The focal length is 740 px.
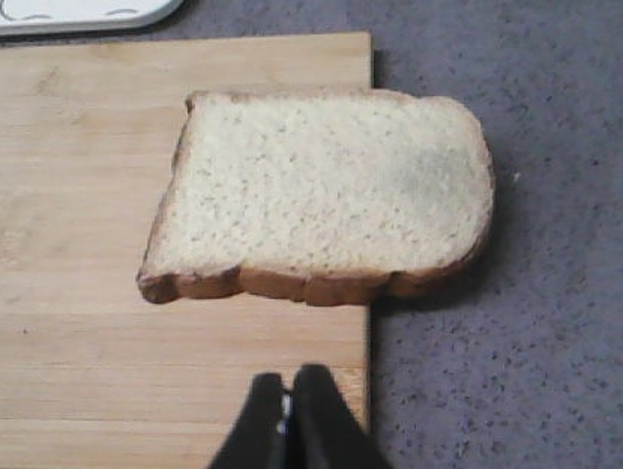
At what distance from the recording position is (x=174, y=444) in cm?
26.4

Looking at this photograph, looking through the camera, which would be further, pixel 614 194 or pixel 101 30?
pixel 101 30

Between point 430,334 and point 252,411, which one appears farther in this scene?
point 430,334

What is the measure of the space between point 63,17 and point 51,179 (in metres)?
0.149

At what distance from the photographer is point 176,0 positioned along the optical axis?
17.01 inches

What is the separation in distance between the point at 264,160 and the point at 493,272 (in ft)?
0.353

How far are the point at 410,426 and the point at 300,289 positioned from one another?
0.065m

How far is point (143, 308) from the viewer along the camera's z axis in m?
0.301

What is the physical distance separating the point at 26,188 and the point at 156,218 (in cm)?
8.5

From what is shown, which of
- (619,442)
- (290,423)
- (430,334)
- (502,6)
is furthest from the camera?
(502,6)

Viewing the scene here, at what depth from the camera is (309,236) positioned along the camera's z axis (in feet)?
0.959

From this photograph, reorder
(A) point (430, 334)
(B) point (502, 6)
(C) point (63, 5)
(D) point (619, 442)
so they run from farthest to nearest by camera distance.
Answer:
1. (C) point (63, 5)
2. (B) point (502, 6)
3. (A) point (430, 334)
4. (D) point (619, 442)

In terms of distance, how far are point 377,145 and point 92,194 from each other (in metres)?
0.134

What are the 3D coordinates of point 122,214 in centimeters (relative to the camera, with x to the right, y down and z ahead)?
(-8.6, -0.9, 33.2)

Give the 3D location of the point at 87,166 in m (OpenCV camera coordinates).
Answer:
(-0.108, -0.033, 0.353)

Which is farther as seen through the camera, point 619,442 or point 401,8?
point 401,8

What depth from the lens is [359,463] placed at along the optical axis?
0.085 metres

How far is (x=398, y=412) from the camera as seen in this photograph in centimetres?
27.9

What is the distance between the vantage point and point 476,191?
0.979 feet

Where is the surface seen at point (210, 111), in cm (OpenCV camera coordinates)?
(-4.7, -5.7, 33.9)

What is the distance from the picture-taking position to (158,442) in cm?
26.5

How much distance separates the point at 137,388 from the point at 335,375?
0.075 metres

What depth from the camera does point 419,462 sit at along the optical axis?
0.268m
